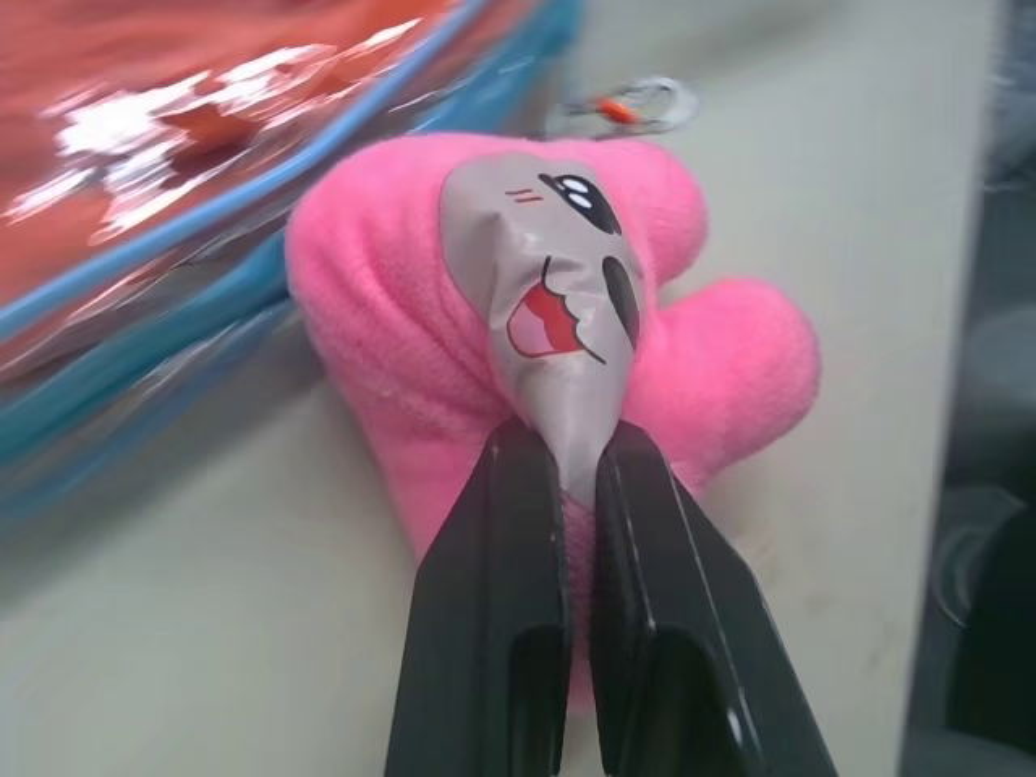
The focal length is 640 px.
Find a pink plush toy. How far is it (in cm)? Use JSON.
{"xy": [476, 275], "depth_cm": 9.6}
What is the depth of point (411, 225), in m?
0.103
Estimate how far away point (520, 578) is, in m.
0.061
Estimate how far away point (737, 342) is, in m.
0.112
